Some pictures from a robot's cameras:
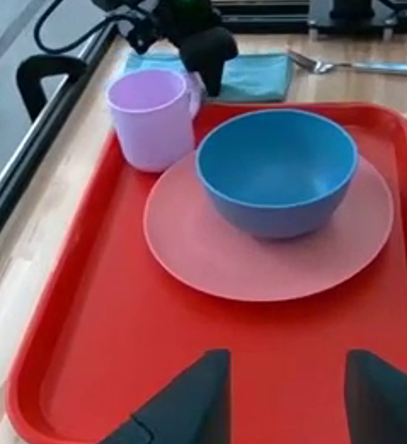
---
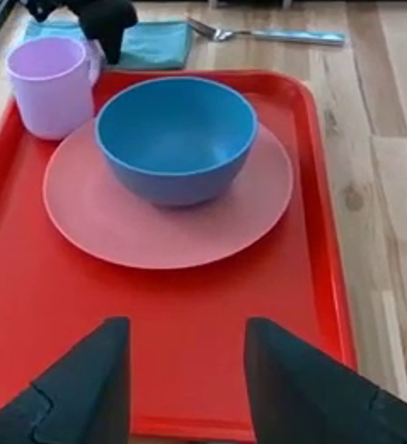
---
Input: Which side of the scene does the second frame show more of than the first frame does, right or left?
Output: right
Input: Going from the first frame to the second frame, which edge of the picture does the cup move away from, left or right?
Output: right
